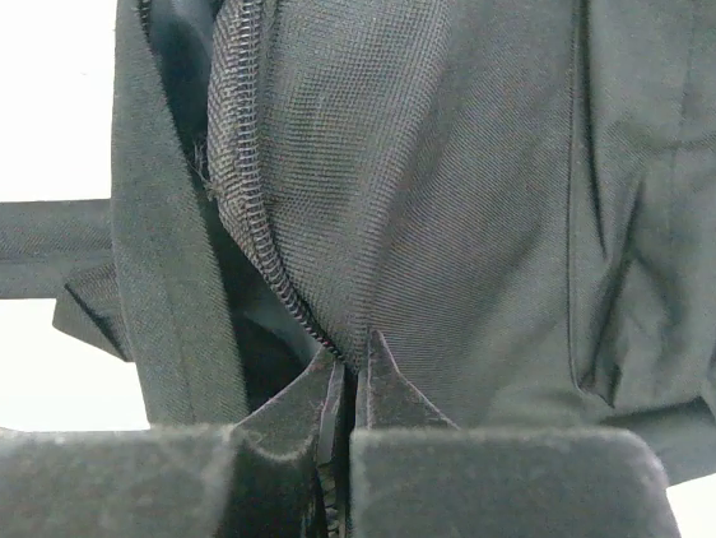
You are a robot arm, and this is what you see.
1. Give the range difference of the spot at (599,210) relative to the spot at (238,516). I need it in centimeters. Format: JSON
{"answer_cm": 17.4}
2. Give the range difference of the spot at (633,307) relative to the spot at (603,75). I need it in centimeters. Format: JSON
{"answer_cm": 4.0}
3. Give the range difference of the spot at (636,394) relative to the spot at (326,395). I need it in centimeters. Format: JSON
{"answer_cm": 13.9}
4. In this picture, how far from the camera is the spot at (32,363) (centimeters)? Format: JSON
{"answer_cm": 24.5}
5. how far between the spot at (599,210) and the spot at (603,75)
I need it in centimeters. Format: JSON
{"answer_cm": 5.7}
